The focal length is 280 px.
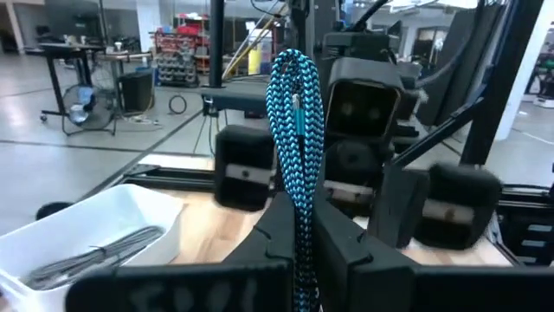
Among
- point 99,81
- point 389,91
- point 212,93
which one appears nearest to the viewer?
point 389,91

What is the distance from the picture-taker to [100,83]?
376.6 cm

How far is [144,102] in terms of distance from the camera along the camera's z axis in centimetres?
391.6

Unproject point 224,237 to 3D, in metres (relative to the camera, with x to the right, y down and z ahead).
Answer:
(-0.094, 0.134, 0.481)

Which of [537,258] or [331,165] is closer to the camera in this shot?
[331,165]

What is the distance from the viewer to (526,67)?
335.0cm

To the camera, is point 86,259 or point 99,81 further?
point 99,81

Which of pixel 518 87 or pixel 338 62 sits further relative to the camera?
pixel 518 87

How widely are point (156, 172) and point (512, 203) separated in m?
0.796

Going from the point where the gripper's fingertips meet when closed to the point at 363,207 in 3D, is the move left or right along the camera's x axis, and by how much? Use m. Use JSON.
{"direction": "right", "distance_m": 0.049}

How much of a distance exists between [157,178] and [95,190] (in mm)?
1892

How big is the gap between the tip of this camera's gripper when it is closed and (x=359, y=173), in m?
0.097

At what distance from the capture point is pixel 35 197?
6.513ft

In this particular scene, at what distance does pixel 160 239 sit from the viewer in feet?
1.256

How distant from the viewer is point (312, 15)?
0.362m

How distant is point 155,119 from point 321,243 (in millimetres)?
4165

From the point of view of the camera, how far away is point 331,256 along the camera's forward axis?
7.1 cm

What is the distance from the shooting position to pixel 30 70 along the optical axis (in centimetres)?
466.7

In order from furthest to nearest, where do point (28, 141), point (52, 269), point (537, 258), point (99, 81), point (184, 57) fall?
1. point (184, 57)
2. point (99, 81)
3. point (28, 141)
4. point (537, 258)
5. point (52, 269)

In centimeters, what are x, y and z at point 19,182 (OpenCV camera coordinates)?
(-202.2, 18.4, 215.6)

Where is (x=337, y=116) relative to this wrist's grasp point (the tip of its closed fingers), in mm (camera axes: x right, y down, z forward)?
(29, -48, 80)

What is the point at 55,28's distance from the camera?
3.442m

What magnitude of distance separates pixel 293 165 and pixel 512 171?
365.0cm

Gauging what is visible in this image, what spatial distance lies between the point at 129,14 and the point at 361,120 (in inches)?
217.32

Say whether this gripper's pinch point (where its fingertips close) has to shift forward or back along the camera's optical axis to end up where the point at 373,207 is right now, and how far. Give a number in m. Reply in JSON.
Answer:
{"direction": "forward", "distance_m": 0.075}

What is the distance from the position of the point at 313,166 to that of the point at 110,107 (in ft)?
13.634

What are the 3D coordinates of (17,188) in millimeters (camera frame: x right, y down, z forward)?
(-1960, 223, 2077)
